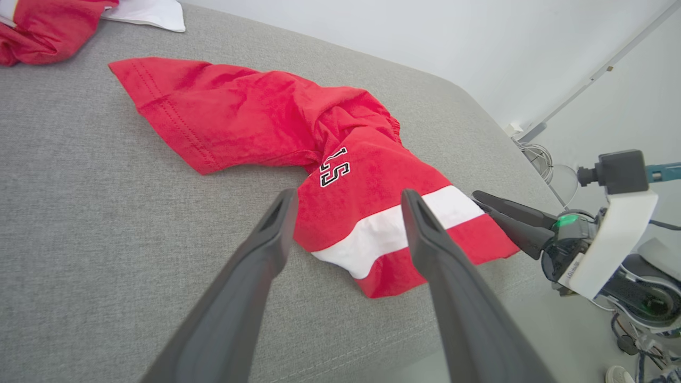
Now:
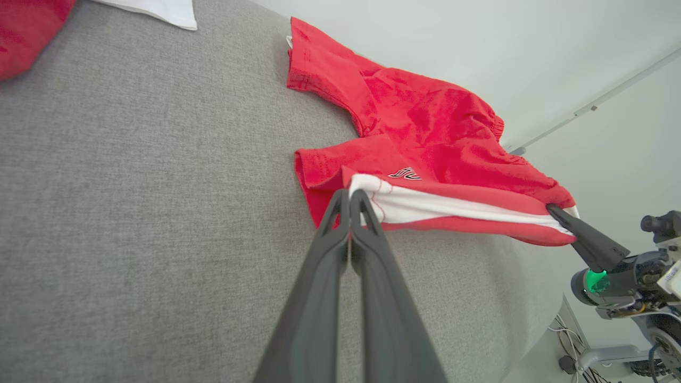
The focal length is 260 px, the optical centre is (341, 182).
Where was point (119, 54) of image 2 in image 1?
[130, 48]
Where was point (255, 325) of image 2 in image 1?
[217, 203]
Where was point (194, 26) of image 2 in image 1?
[183, 29]
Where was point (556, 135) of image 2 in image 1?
[576, 104]
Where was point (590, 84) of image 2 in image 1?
[597, 44]
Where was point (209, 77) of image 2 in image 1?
[192, 58]
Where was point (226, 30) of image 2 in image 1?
[209, 31]
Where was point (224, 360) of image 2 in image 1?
[192, 220]
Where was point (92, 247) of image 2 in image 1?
[107, 146]
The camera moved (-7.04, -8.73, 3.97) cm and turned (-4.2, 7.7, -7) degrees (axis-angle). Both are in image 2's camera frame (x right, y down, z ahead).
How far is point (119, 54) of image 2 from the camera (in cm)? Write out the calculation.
In image 1: (130, 48)
Lens distortion: too large to triangulate
Depth by eye: about 15.7 cm
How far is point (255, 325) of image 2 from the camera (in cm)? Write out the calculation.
In image 1: (217, 203)
Lens distortion: small
Without the rotation = (217, 203) rotated by (4.2, -7.7, 7) degrees = (171, 166)
Parallax in y = 166 - 325 = -159 px
Pixels from centre = 166 - 182 = -16 px
Depth = (focal length * move down - pixels from centre * move ahead) / parallax = (260 * (-8.73) - (-16) * 3.97) / (-159) = (-2269.8 - (-63.52)) / (-159) = -2206.28 / (-159) = 13.9 cm
